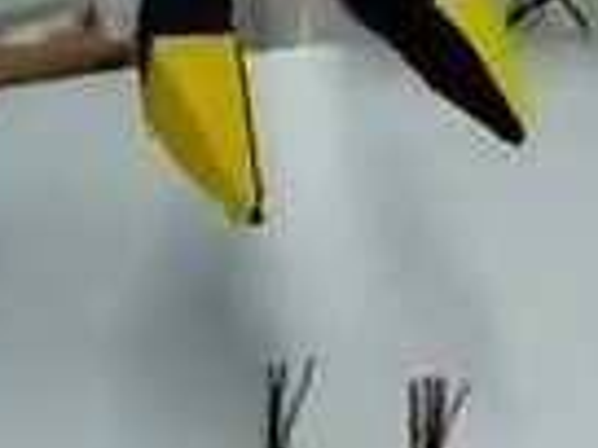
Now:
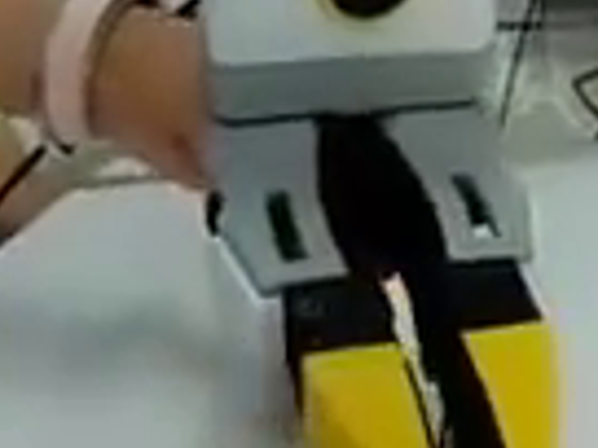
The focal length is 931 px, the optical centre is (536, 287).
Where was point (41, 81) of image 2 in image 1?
moved
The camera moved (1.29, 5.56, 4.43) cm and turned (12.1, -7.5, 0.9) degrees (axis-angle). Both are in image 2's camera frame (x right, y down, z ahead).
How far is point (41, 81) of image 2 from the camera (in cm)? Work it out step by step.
Match in image 1: it moved, so can't triangulate
Depth ≈ 28.5 cm
